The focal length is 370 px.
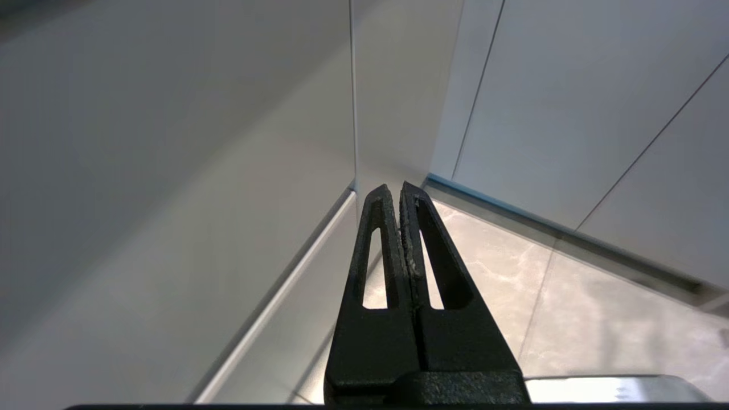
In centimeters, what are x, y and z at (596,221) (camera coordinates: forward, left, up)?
(83.1, -53.3, -2.9)

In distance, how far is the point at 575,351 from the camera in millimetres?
821

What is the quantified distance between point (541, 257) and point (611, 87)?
46.8 cm

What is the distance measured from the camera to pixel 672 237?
29.68 inches

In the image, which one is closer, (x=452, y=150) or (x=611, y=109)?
(x=611, y=109)

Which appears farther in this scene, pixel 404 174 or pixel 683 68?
pixel 404 174

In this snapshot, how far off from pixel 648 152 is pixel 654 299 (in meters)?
0.432

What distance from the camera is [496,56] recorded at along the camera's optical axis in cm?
65.9

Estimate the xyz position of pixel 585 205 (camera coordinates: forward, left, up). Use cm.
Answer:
(81.5, -49.8, 0.7)

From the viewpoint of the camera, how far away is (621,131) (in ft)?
2.135

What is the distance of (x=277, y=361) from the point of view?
1.748 feet

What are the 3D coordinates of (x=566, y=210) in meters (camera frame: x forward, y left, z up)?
(0.849, -0.476, -0.003)

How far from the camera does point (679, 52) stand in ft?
1.725

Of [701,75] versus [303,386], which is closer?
[701,75]

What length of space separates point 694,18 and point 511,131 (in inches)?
12.59

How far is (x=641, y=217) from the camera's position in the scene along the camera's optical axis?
76.3 centimetres

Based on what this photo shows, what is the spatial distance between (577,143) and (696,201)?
0.236 metres

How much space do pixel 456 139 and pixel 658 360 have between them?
0.661m

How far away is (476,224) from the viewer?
978mm

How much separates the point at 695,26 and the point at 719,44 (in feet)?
0.138

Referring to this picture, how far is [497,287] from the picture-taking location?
2.943 feet
